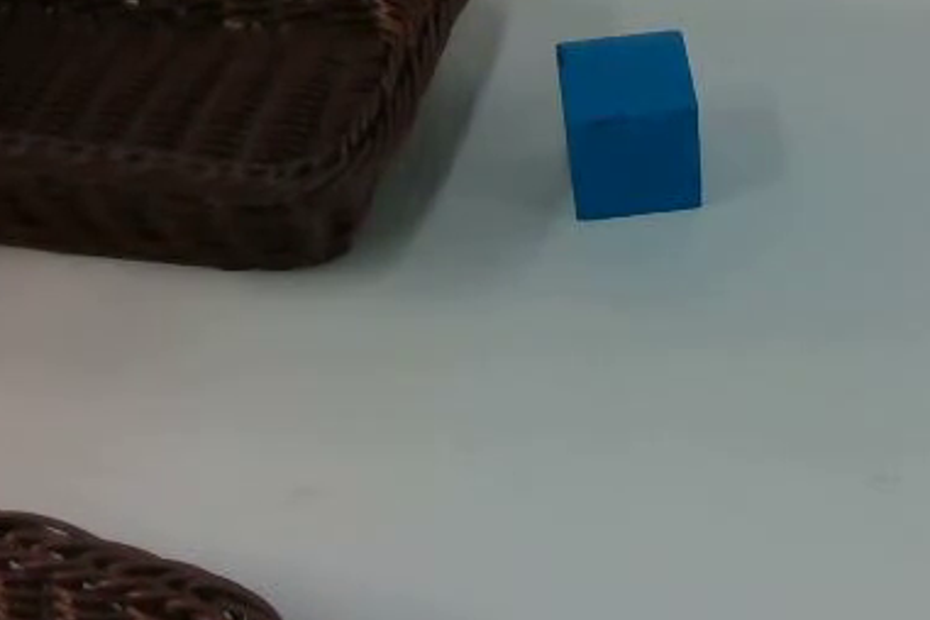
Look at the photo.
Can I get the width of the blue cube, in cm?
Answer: approximately 5.1 cm
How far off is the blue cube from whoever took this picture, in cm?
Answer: approximately 54.8 cm
